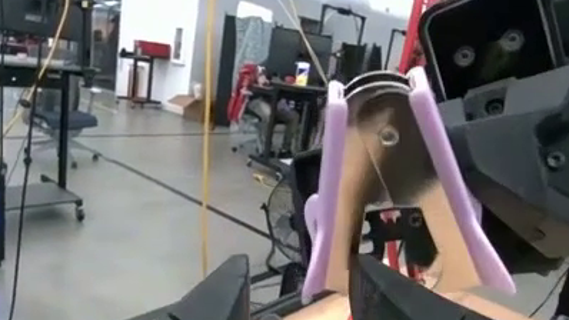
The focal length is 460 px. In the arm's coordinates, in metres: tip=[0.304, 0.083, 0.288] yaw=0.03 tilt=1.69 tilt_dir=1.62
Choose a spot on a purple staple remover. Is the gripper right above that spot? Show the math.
Purple staple remover: at (393, 172)
Where the gripper would land: (296, 269)
Offset right in the image ≈ 0.016 m
Offset up in the image ≈ -0.003 m
Image right, in the arm's axes = (cos(yaw), sin(yaw)) = (cos(0.03), sin(0.03)) = (1.000, 0.030)
Image up, in the arm's axes = (-sin(yaw), cos(yaw)) = (-0.030, 1.000)
Move = offset right · image right + offset up · image up = 0.016 · (1.000, 0.030) + (-0.003) · (-0.030, 1.000) = (0.016, -0.003) m
Goal = tip + move = (0.304, 0.083) + (0.016, -0.003) = (0.320, 0.080) m
Length of the move = √(0.016² + (-0.003)²) = 0.016 m
Lined up (within 0.02 m)? 0.016 < 0.02, so yes
